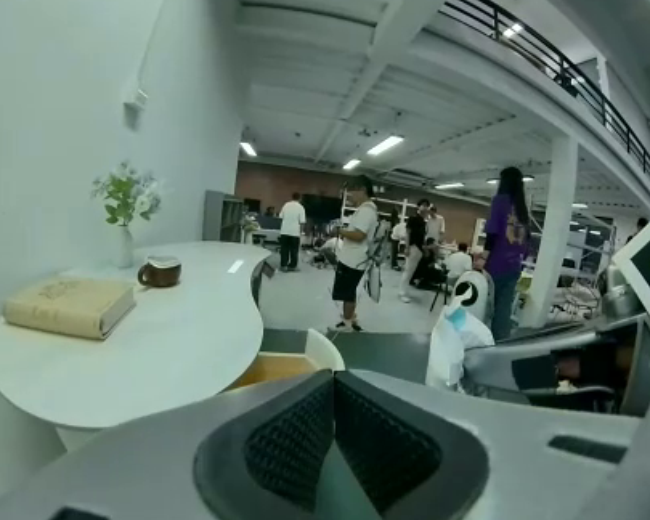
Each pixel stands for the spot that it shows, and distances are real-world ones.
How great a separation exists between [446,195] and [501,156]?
4.523 ft

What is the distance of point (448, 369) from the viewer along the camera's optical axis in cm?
14.7

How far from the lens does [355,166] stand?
500.6 centimetres

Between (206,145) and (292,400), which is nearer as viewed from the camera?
(292,400)

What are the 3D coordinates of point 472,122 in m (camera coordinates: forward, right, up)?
(2.889, 2.127, 1.977)

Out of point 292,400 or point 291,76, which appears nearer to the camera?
point 292,400

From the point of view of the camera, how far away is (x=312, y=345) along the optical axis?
600mm

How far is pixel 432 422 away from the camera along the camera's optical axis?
0.062 metres

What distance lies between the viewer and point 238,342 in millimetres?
399

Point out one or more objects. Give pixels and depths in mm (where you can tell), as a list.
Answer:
- tan book [69,304]
- cup [158,270]: 531 mm
- white rounded desk [158,345]: 338 mm
- small plant [127,199]: 545 mm

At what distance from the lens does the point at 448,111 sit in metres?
2.749

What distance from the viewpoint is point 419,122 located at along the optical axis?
3.272 meters

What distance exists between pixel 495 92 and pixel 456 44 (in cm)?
57.4

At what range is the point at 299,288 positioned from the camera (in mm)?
3547

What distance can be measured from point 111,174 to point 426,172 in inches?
213.65

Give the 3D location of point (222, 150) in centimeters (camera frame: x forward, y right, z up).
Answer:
(188.8, -88.5, 94.3)

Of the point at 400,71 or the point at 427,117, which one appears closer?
the point at 400,71

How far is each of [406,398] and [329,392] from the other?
36 mm
